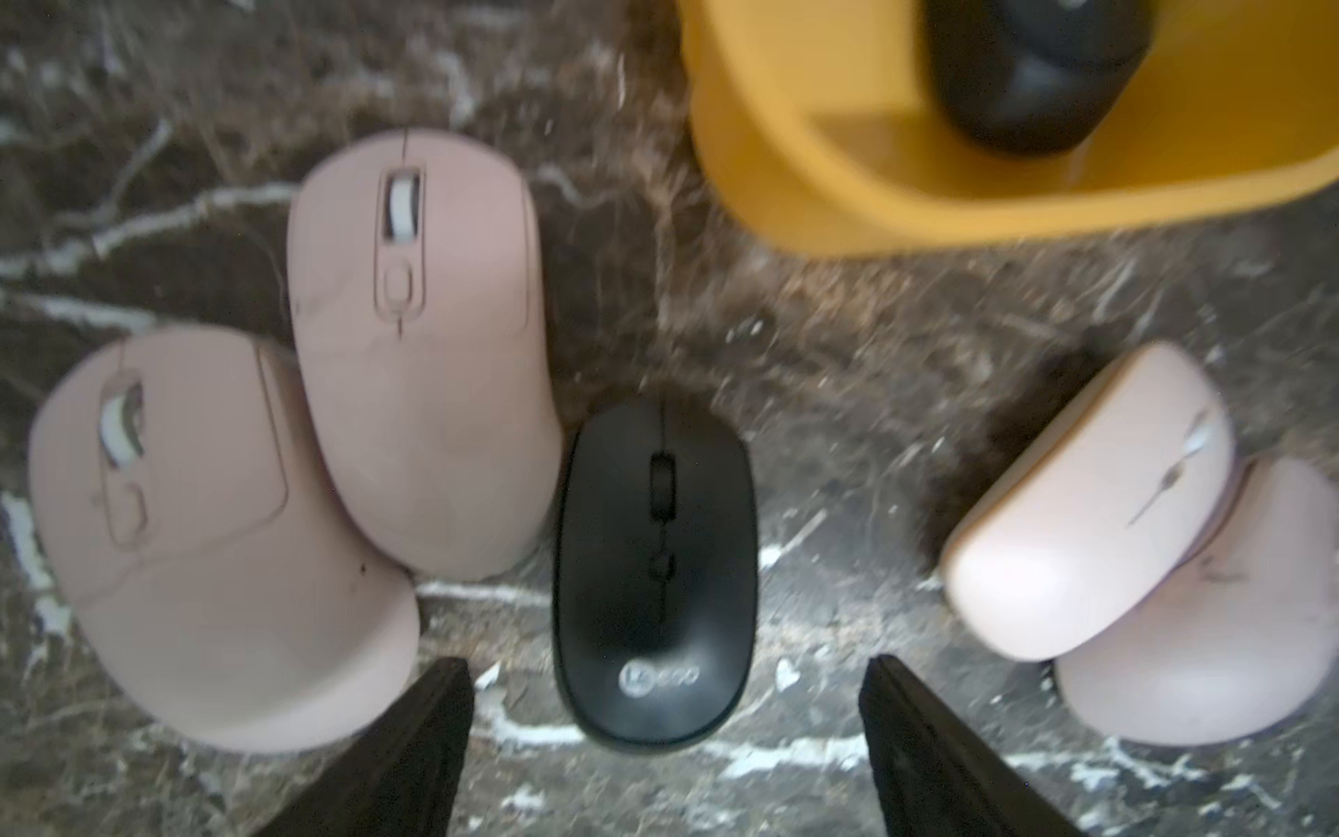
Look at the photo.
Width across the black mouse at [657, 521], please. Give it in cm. Approximately 5 cm
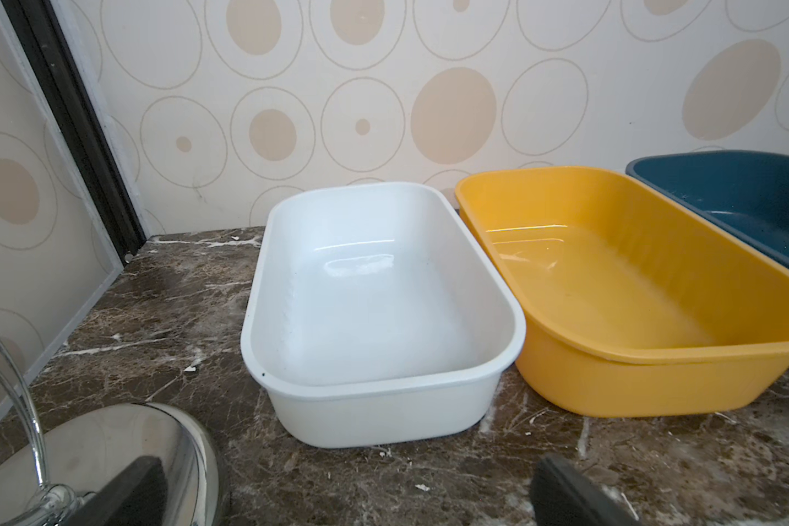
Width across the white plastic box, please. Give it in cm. Approximately 16 cm
